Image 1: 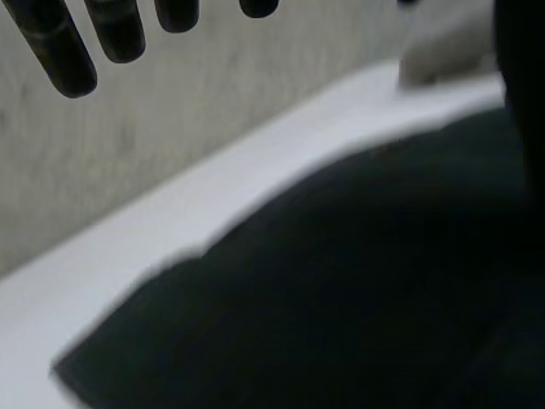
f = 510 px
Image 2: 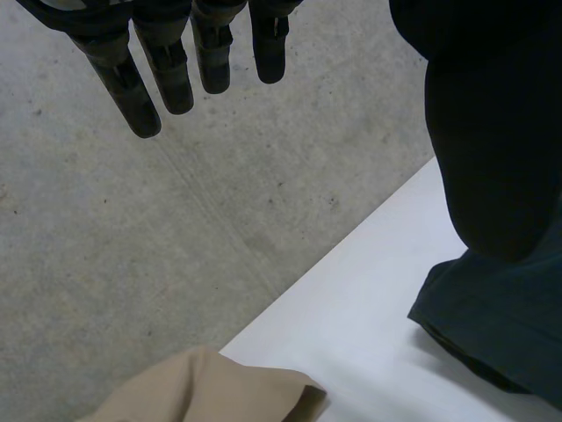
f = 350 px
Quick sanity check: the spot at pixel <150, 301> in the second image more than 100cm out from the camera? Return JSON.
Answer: {"result": false}
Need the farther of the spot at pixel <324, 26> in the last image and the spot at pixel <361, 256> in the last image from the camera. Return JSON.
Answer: {"result": "spot at pixel <324, 26> in the last image"}
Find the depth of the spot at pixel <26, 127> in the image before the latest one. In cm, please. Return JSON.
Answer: {"result_cm": 55.6}
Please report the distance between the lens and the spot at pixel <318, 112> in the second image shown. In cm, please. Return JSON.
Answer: {"result_cm": 72.7}
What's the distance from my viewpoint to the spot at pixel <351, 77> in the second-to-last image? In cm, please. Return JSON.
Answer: {"result_cm": 82.8}
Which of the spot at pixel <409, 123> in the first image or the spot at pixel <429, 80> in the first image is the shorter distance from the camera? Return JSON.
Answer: {"result": "spot at pixel <409, 123> in the first image"}
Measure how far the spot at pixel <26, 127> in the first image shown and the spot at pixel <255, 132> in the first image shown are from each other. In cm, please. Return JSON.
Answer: {"result_cm": 29.4}
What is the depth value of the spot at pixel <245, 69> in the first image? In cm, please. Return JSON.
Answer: {"result_cm": 73.0}
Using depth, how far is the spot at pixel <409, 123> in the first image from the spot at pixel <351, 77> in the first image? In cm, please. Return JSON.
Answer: {"result_cm": 38.4}
